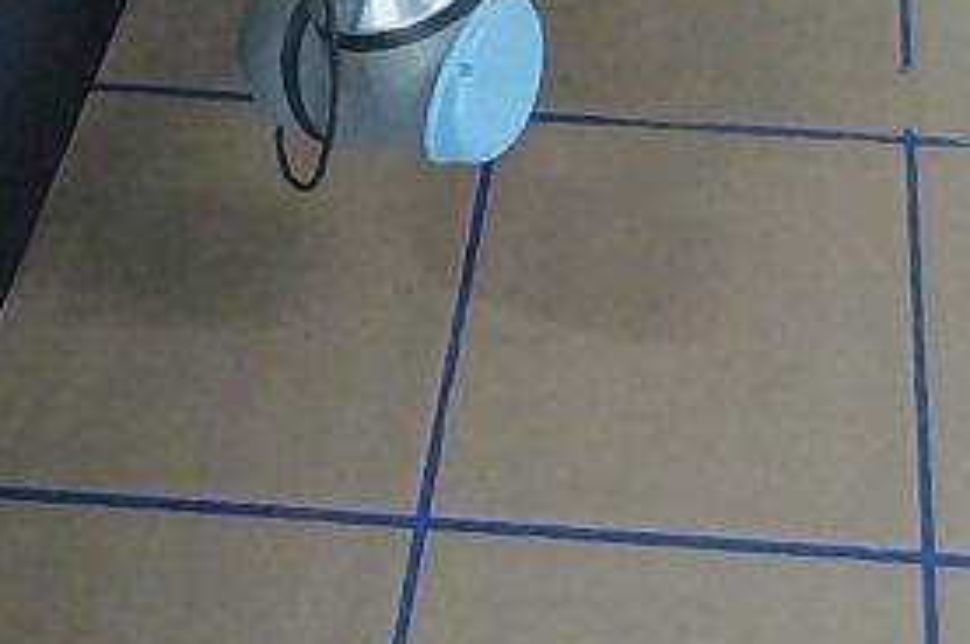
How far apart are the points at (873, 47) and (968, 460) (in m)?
0.44
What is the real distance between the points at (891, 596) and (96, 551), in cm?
62.1
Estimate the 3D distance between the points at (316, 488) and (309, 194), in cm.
28.9
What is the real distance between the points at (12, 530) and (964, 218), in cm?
84.4
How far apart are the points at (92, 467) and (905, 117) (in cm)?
78.7
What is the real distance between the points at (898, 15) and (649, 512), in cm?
58.4
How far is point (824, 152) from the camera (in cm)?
122.7
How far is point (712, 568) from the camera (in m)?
1.00
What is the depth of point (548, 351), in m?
1.11
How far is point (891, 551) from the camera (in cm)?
100.3
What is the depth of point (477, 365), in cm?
110.0
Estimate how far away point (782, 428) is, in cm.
106.6
